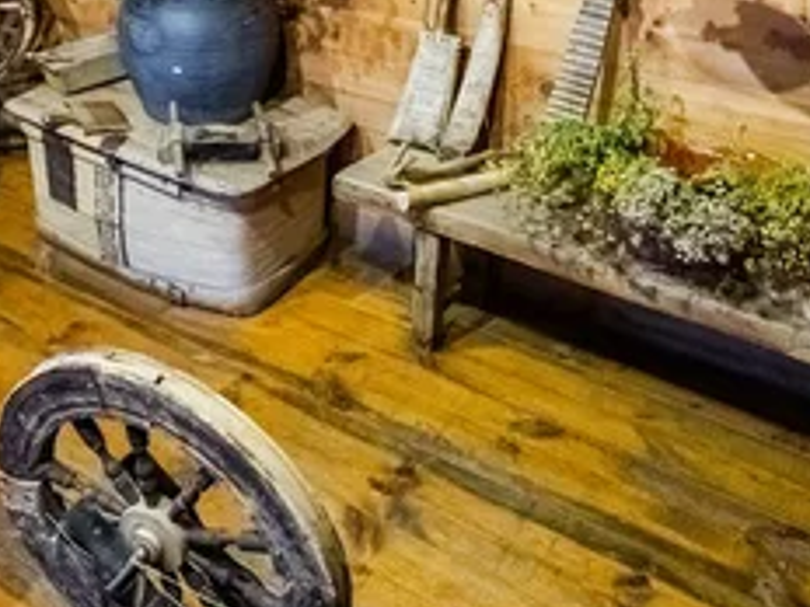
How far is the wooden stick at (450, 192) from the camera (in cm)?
220.9
